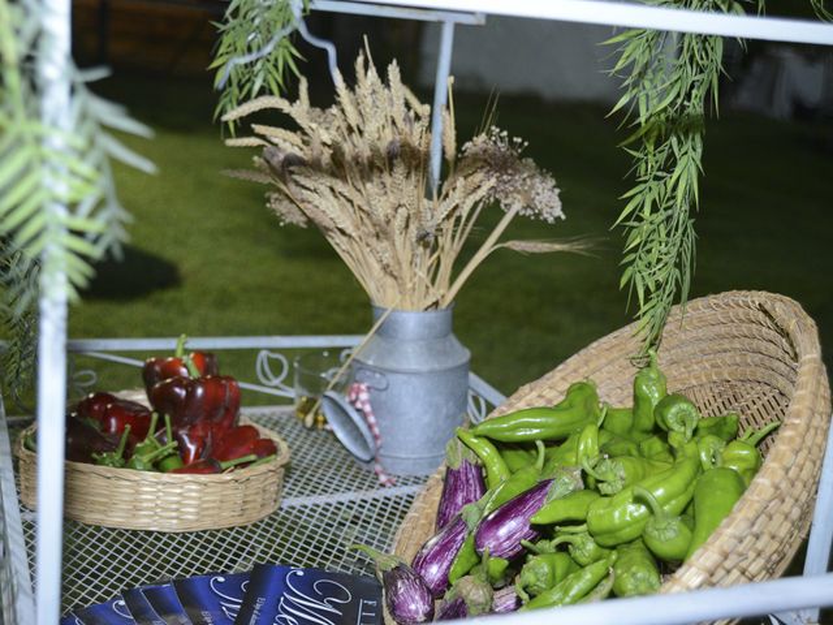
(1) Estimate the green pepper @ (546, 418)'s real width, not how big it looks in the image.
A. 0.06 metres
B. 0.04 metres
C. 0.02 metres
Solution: B
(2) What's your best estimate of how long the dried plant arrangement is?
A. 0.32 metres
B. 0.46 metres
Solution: B
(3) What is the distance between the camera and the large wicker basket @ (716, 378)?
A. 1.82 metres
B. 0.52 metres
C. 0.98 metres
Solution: A
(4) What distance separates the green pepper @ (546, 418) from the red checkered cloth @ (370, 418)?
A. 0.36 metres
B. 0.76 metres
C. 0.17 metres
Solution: A
